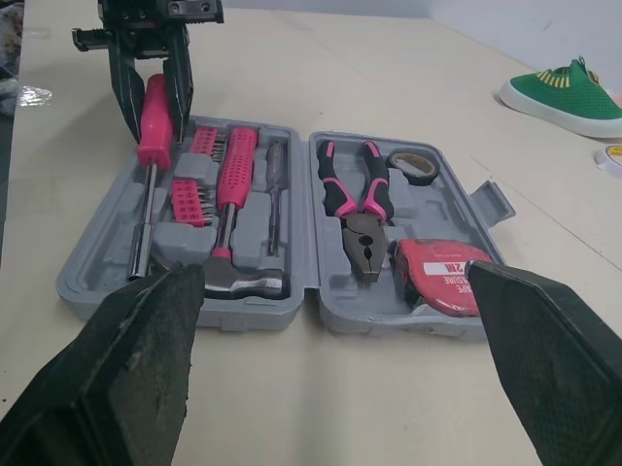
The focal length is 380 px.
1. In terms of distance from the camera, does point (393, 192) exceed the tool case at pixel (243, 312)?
Yes.
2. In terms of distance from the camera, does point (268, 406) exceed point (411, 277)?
No.
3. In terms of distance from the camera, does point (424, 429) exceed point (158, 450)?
Yes.
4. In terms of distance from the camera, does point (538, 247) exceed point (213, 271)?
Yes.
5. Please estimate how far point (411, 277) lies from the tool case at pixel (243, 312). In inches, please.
About 3.8 inches.
